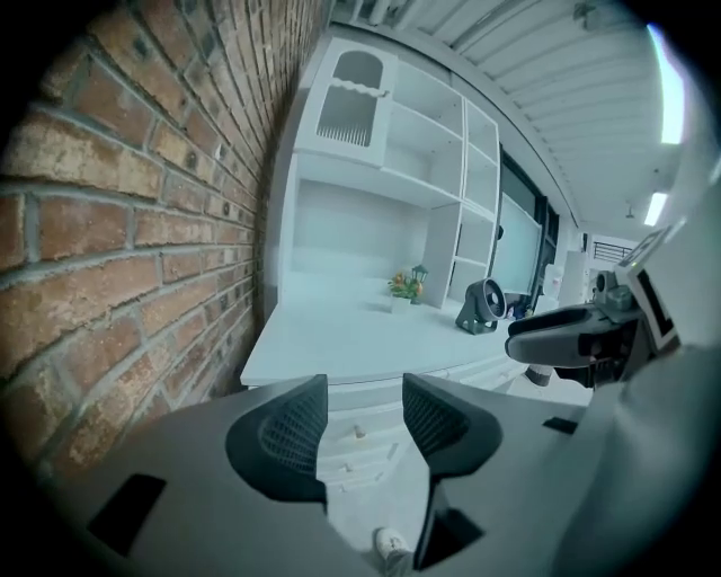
Report the depth value at the point at (265, 321).
(a) 83 centimeters
(b) 124 centimeters
(c) 56 centimeters
(d) 37 centimeters
a
What depth would a depth sensor at the camera report for the point at (283, 214)?
(a) 48 centimeters
(b) 103 centimeters
(c) 151 centimeters
(d) 71 centimeters
a
Find the depth of the point at (361, 329).
(a) 89 centimeters
(b) 176 centimeters
(c) 45 centimeters
c
Distance of the point at (384, 207) from camera < 40 centimeters?
(a) Yes
(b) No
b
How far into the scene is the point at (466, 184), counting from the camera?
(a) 88 centimeters
(b) 147 centimeters
a
Please determine whether the point at (420, 221) is closer to the camera than the point at (300, 242).
(a) Yes
(b) No
b
Determine the distance from the point at (361, 329) to the point at (283, 214).
(a) 91 centimeters
(b) 42 centimeters
b
how far away is the point at (466, 184) from the point at (265, 321)
(a) 145 centimeters
(b) 301 centimeters
a
